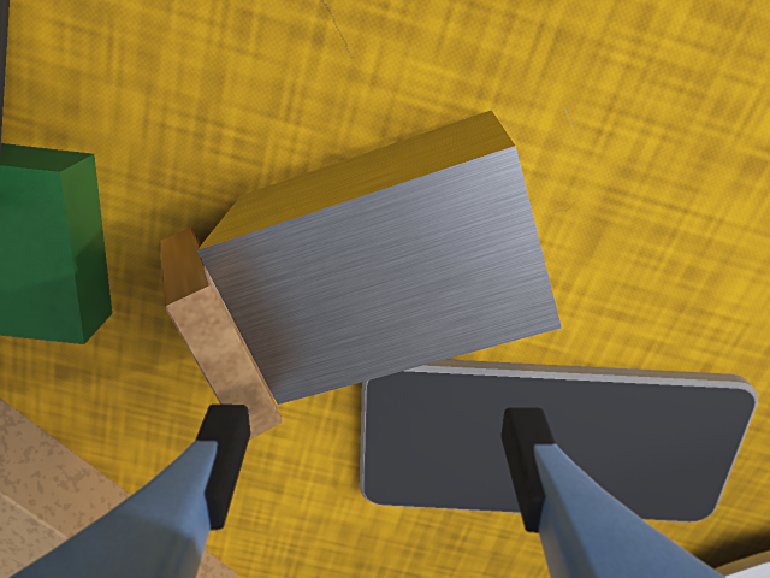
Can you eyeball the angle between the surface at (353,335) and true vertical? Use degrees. 90
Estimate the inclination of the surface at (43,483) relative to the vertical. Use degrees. 0
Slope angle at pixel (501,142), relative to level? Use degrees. 90
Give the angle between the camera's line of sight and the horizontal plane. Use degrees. 63
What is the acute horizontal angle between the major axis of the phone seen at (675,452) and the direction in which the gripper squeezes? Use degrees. 1
